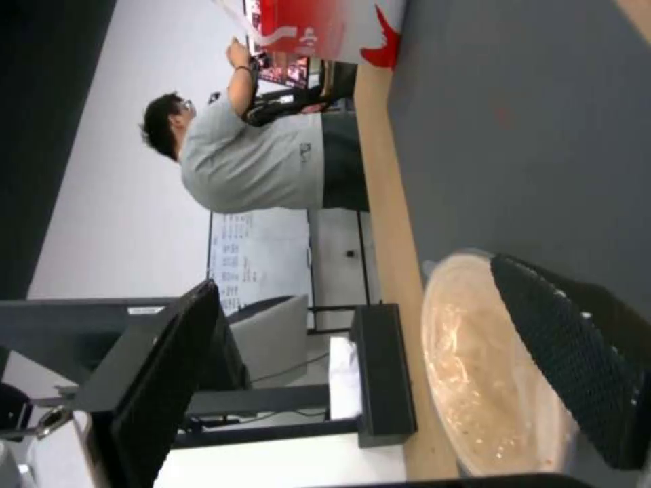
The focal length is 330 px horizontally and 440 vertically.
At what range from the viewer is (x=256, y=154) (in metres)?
1.45

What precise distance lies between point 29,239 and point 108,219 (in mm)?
651

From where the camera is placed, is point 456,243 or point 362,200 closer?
point 456,243

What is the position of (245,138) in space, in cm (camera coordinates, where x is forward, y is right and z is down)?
(145.6, -35.6, -36.8)

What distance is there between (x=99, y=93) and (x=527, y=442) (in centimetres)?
453.0

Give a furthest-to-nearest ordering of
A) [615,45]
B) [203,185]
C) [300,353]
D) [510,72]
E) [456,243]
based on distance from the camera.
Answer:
[300,353]
[203,185]
[456,243]
[510,72]
[615,45]

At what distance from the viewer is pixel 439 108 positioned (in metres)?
0.49

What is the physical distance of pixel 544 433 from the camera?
23.9 centimetres

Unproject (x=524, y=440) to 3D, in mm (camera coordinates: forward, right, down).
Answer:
(263, 161, 116)

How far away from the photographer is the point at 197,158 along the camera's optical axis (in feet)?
4.62

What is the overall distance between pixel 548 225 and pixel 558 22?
0.422ft

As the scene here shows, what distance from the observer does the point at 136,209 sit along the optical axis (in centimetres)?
324.1

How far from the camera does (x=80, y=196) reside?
3.23 meters

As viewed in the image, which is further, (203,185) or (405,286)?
(203,185)

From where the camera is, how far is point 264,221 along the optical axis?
11.484ft

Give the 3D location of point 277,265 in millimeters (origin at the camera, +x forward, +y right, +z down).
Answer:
(3355, -492, 125)

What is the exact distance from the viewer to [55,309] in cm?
70.0

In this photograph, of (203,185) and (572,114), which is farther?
(203,185)

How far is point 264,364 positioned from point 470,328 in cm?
164.2

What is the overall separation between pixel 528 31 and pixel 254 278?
3117 millimetres

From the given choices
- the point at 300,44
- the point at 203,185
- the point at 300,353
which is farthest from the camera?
the point at 300,353

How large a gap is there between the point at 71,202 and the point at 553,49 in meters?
3.98

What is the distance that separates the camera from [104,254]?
3071 mm
